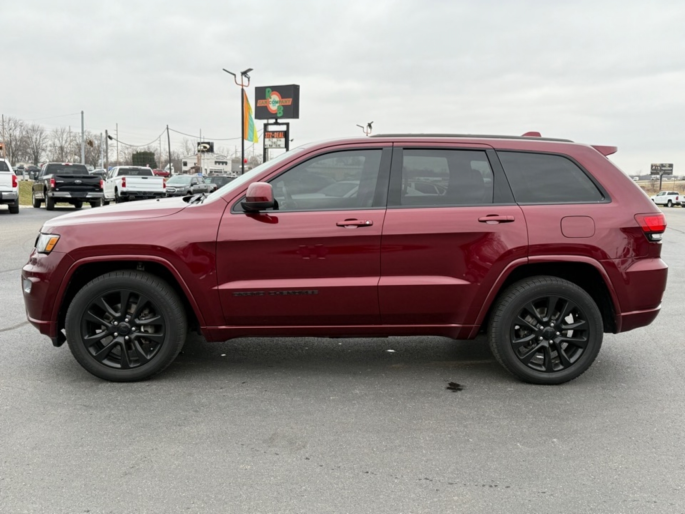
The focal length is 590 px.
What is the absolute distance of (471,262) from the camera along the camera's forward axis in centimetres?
410

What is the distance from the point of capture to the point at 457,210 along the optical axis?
413 centimetres

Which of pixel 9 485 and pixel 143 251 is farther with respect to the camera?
pixel 143 251

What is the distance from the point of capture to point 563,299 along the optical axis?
13.8 feet

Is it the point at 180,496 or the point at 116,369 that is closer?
the point at 180,496

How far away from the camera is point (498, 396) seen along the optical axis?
4.04 metres

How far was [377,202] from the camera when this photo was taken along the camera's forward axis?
4148 mm

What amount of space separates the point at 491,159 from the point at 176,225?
2303mm

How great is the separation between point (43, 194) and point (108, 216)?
2238 centimetres

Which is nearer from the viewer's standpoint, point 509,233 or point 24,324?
point 509,233

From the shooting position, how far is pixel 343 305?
4113mm

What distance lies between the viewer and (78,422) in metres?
3.55

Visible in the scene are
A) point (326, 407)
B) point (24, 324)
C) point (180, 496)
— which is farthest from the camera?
point (24, 324)

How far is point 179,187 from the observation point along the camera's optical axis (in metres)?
33.0

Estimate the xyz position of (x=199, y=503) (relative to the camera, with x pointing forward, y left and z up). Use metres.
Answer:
(2.70, 0.66, -1.13)

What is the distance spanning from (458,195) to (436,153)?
351mm

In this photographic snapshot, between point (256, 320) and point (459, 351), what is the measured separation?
6.31 ft

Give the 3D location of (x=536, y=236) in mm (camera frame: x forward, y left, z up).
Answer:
(4102, -1352, 142)

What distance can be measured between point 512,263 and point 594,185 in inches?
34.6

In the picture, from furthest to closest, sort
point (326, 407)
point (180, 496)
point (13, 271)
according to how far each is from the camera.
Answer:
point (13, 271)
point (326, 407)
point (180, 496)

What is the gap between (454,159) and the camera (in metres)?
4.29

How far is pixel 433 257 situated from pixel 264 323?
1.28 meters

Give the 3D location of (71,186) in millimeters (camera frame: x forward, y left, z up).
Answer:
(21859, 10048, 2629)
